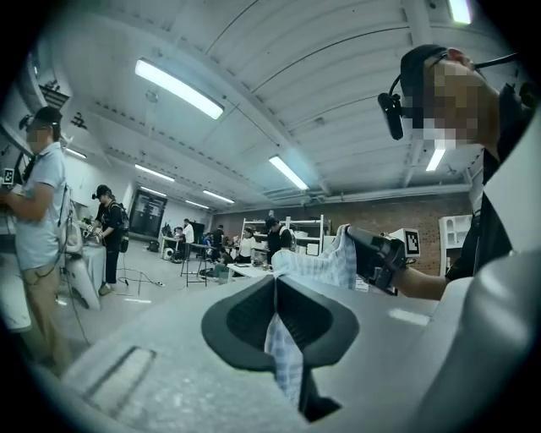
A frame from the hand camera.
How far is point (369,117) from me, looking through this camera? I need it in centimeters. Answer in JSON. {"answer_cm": 125.6}
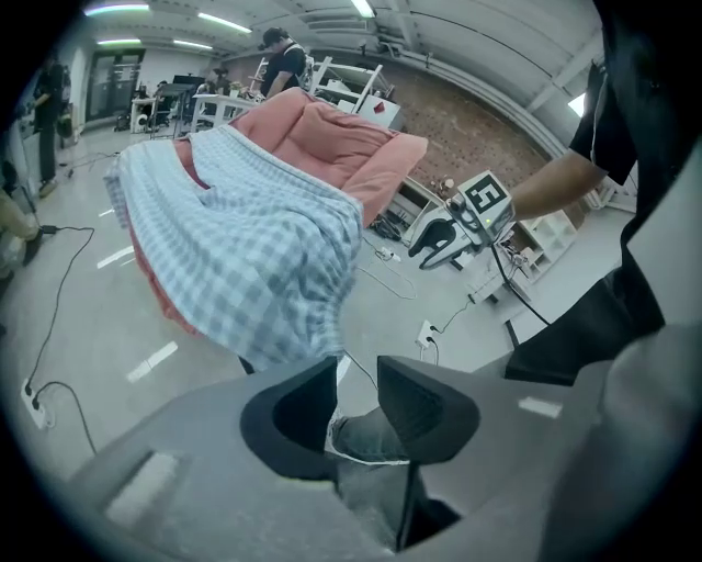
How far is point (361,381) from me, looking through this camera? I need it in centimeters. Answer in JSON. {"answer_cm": 71.0}
